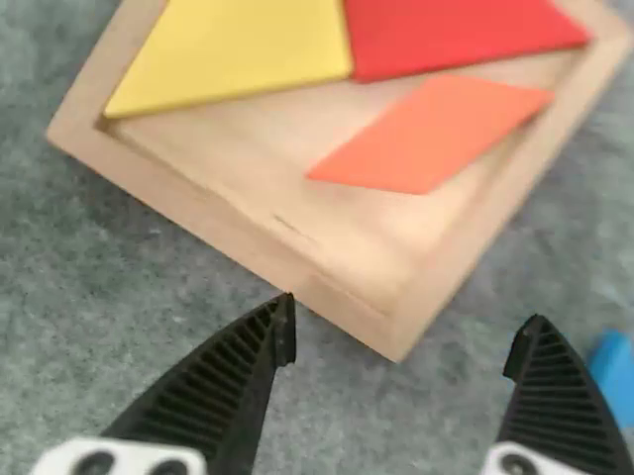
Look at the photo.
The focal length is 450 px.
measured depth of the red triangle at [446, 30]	12 centimetres
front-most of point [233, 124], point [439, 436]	point [233, 124]
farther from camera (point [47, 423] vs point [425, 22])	point [47, 423]
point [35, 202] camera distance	13 centimetres
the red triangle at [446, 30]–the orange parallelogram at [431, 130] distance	3 centimetres
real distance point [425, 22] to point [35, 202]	12 centimetres
